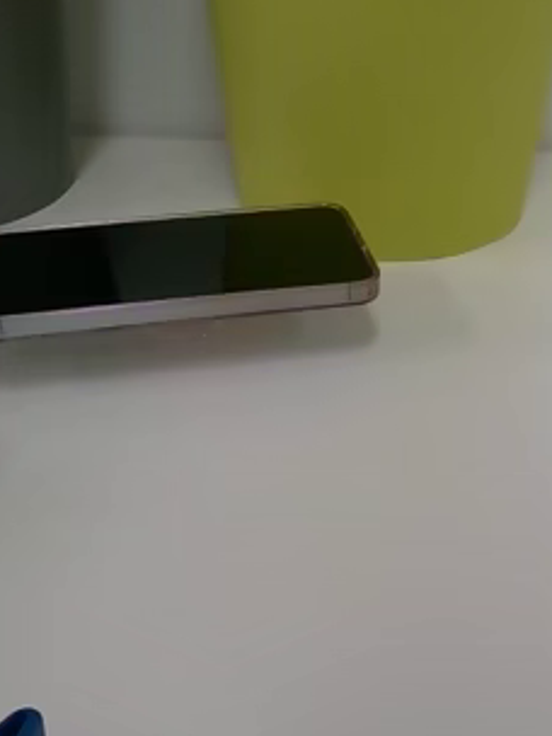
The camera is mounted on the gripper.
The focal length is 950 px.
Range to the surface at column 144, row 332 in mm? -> The camera is 423 mm from the surface at column 144, row 332.
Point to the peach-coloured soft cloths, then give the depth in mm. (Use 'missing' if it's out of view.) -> missing
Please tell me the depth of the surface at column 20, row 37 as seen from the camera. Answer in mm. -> 496 mm, roughly.
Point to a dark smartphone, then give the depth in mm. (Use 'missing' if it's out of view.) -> column 168, row 269, 391 mm
